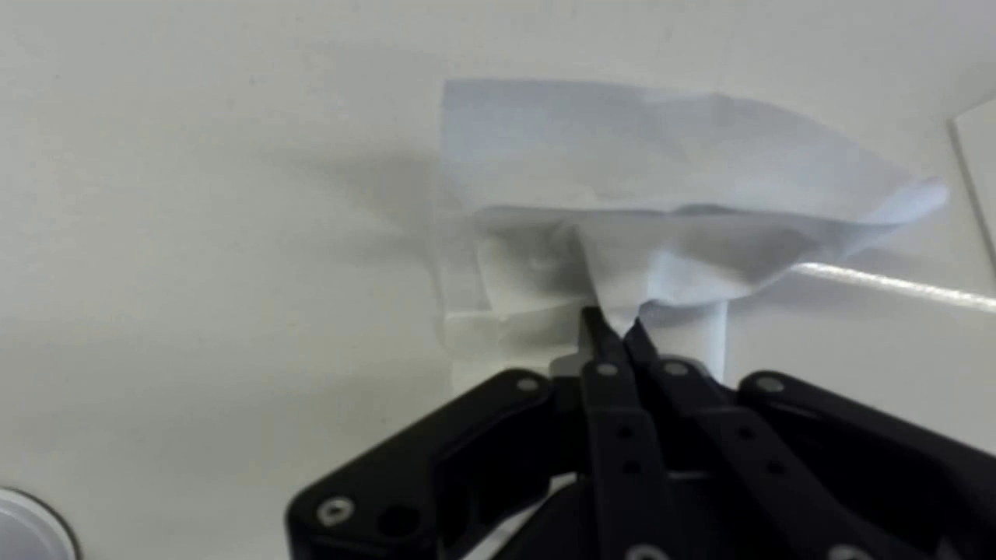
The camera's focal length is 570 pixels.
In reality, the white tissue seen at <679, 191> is 59 mm wide.
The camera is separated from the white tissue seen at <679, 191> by 156 mm.
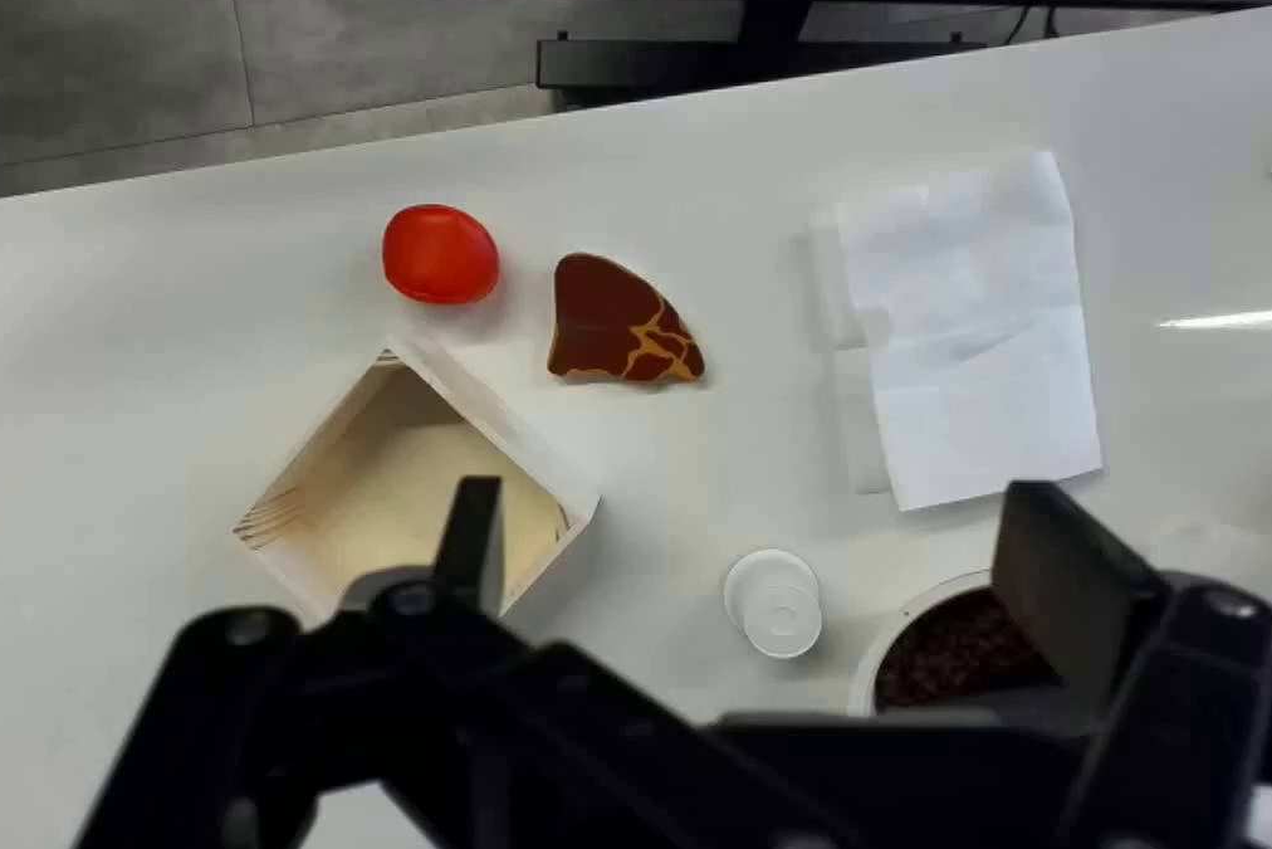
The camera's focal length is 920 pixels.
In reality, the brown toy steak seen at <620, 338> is 66 mm wide.
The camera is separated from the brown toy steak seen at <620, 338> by 479 mm.
